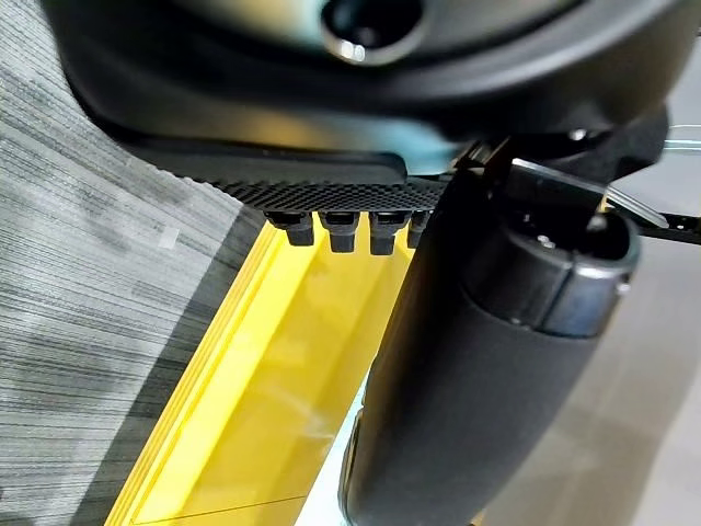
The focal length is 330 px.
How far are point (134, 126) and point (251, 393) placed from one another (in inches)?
25.16

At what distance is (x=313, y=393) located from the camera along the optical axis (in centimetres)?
75.2

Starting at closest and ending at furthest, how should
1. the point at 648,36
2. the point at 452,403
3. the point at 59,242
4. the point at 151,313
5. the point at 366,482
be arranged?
the point at 648,36, the point at 452,403, the point at 366,482, the point at 59,242, the point at 151,313

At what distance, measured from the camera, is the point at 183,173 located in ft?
0.22

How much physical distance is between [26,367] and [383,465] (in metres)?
0.72

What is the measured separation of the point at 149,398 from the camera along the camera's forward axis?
0.68 meters

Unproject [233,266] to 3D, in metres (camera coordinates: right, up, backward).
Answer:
(-0.299, 0.029, -0.742)

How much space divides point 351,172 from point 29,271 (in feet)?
2.19

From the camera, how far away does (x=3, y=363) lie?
0.50m

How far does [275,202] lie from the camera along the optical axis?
98mm

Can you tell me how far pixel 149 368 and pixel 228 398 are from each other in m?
0.21

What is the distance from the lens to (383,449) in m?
0.08

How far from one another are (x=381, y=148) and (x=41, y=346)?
727mm

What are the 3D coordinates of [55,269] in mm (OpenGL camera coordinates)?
(-493, 18, -521)

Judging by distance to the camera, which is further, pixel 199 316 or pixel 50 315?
pixel 199 316

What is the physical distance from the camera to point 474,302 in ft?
0.19

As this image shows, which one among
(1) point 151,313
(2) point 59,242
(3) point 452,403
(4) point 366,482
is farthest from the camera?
(1) point 151,313

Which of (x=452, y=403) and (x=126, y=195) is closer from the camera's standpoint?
(x=452, y=403)

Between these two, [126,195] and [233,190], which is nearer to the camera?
[233,190]

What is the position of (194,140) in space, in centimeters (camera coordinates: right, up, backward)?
(-3.0, 2.4, -5.7)

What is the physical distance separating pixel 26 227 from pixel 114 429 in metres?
0.41

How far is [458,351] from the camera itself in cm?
6.1

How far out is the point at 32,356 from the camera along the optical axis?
528 millimetres
